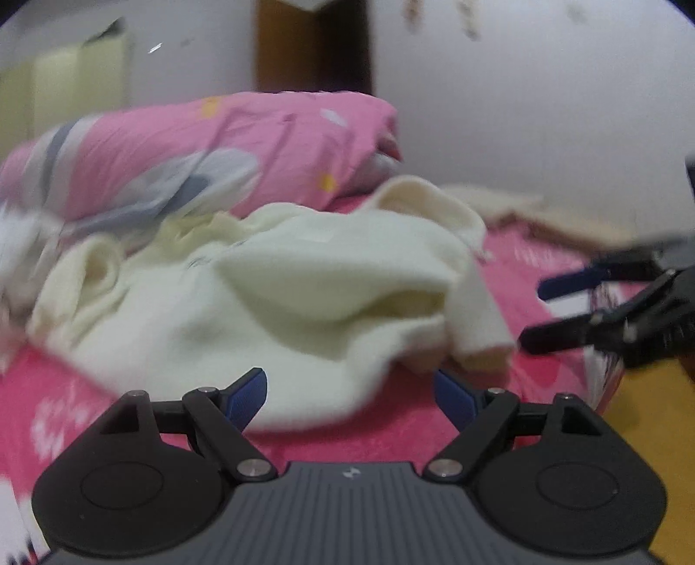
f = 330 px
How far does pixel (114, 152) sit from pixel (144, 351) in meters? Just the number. 0.390
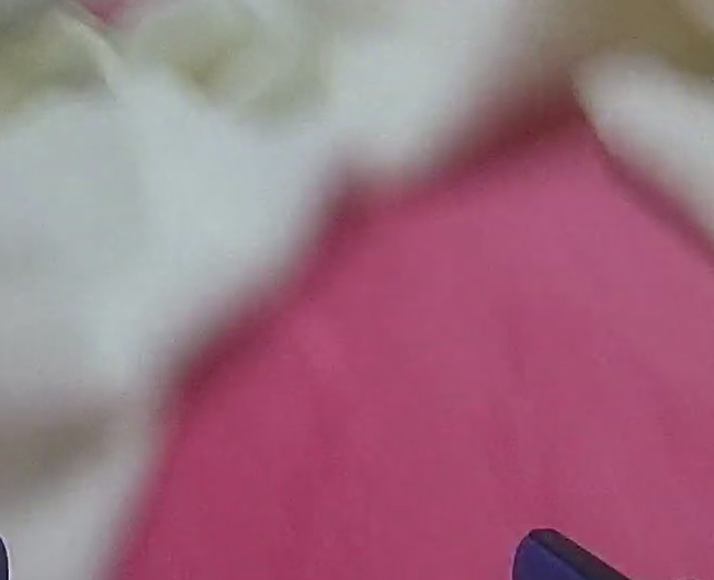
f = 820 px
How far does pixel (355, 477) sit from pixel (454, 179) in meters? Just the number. 0.143
